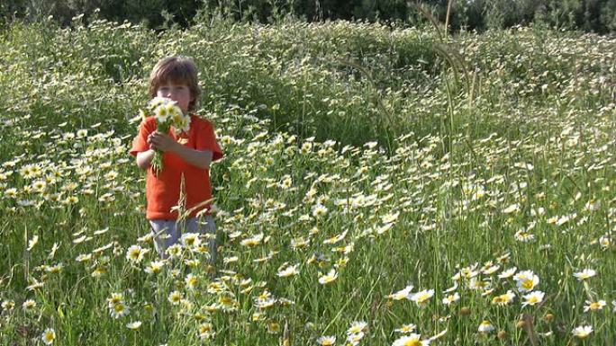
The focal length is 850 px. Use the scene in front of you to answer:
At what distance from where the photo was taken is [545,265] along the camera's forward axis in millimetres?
2555

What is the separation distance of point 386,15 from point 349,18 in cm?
100

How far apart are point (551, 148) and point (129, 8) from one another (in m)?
13.3

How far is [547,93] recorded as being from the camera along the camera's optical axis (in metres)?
8.03

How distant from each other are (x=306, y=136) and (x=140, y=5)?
36.6 feet

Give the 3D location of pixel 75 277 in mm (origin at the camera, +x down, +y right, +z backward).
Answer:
(386, -860, -3154)

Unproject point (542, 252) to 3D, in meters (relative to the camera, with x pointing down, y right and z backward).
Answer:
(0.25, 0.73, -2.64)

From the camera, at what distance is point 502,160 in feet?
13.5

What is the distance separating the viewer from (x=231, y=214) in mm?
4250

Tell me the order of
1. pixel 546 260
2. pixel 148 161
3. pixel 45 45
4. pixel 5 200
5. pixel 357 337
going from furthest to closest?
1. pixel 45 45
2. pixel 5 200
3. pixel 148 161
4. pixel 546 260
5. pixel 357 337

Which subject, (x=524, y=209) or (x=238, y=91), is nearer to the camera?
(x=524, y=209)

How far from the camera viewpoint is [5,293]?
286 cm

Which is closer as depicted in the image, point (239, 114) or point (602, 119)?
point (602, 119)

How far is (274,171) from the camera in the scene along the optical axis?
454 centimetres

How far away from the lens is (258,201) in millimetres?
3371

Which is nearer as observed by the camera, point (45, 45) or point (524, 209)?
point (524, 209)

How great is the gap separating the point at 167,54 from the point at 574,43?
553cm

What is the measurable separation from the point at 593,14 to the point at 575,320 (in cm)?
2163

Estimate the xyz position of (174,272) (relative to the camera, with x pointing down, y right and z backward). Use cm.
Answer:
(28, -37, -238)

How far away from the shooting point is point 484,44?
1033cm

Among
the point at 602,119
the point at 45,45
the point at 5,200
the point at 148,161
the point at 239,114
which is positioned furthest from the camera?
the point at 45,45

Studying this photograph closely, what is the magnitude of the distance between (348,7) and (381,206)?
16294 mm

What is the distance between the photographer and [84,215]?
3428mm
